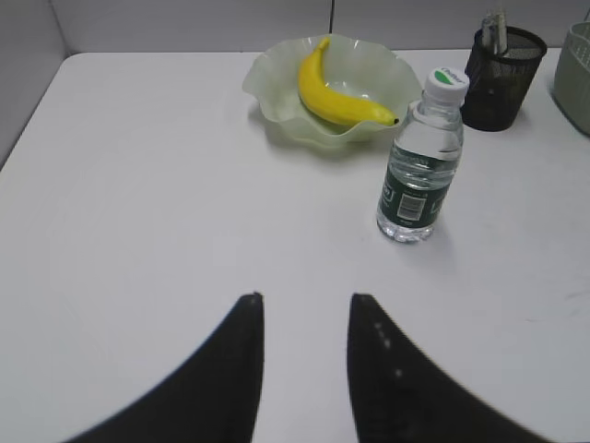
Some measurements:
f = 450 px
Measured along the approach axis, the fingertips are short of the bottle by 25 centimeters.
The side of the gripper that the bottle is on is the right.
